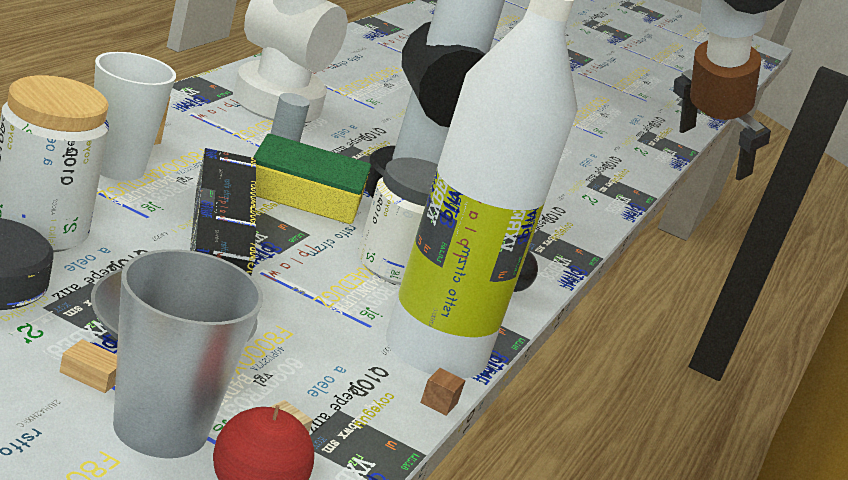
camera to the cup at 131,109 distance pls
Answer in cm.
112.8

Quick one: the jar at 52,156 or the sponge at 310,178, which is farther out from the camera?
sponge

Check if the spot at pixel 497,56 is closer to camera than the spot at pixel 369,190.
Yes.

Which is nearer to the camera, would you say: the spot at pixel 690,51 or the block at 442,391?
block at 442,391

Please tell me the depth of the spot at pixel 12,235 as seen from the camera. Answer in cm.
96.2

